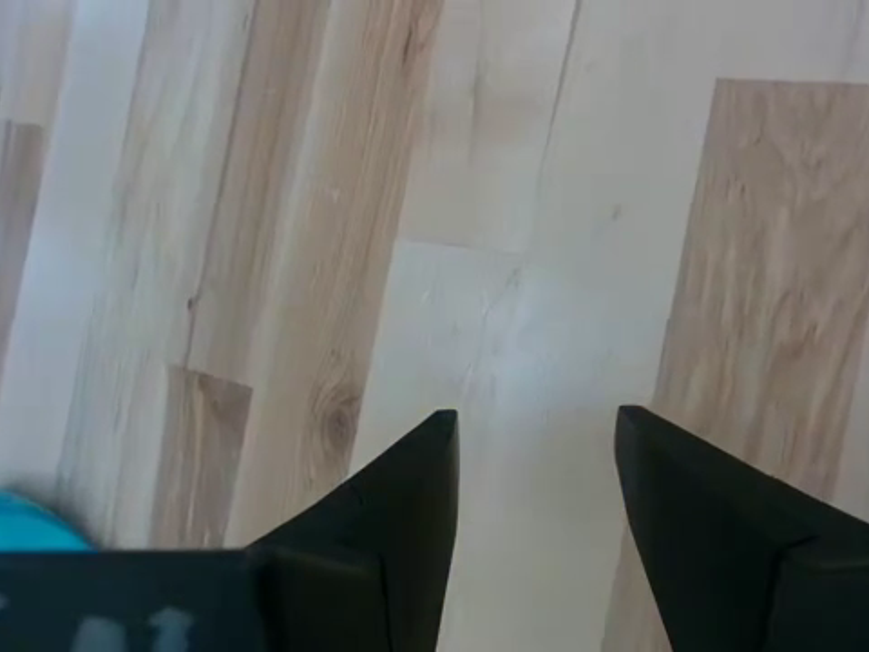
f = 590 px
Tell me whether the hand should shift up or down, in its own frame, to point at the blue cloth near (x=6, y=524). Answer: down
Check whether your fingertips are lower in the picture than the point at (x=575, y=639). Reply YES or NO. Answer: NO
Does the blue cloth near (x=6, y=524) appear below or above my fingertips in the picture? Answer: below
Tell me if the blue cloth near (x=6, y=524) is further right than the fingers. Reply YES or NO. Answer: NO
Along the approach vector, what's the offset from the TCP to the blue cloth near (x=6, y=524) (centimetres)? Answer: roughly 8.3 cm
